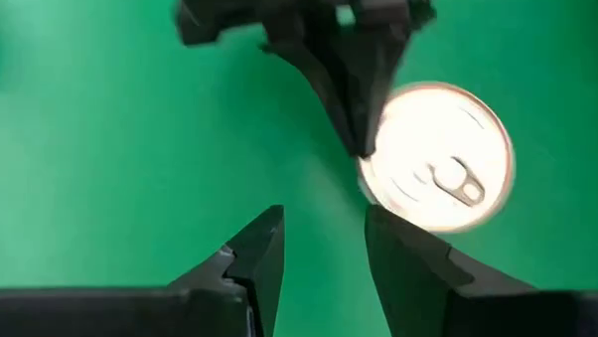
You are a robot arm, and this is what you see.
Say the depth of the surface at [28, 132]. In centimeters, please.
23.0 cm, roughly.
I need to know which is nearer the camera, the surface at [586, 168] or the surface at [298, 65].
The surface at [298, 65] is nearer the lens.
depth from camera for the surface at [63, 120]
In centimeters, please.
Estimated at 23.2 cm.
